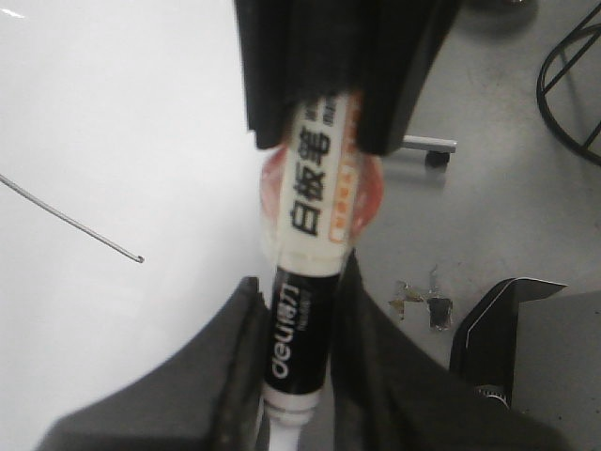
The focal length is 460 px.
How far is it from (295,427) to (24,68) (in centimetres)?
27.5

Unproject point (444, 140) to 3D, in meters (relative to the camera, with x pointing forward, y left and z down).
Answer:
(1.256, -0.390, -0.175)

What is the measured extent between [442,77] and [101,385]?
136.0 cm

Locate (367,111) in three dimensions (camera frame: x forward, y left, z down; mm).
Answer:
(82, -12, -17)

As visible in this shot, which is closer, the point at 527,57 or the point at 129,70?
the point at 129,70

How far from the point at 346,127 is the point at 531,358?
877 mm

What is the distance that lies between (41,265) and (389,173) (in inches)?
44.00

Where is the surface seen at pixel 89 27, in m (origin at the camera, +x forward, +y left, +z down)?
(0.306, 0.139, -0.117)

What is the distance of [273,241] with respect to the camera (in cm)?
9.8

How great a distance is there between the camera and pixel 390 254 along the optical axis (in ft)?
3.988

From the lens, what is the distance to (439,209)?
1247 millimetres

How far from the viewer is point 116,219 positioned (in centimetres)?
31.1

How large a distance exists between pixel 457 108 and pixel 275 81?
1394 mm

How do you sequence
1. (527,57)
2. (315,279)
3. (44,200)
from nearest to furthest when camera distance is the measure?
1. (315,279)
2. (44,200)
3. (527,57)

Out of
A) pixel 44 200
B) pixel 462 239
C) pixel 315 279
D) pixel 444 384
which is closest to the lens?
pixel 444 384

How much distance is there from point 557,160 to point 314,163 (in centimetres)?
136.8

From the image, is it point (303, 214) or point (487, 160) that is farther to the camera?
point (487, 160)

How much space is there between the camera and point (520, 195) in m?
1.235

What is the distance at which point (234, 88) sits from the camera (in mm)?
370

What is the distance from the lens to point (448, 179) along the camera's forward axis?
1.278m

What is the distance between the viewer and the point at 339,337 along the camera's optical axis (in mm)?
99

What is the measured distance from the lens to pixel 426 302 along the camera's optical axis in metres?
1.149

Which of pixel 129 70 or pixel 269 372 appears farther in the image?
pixel 129 70
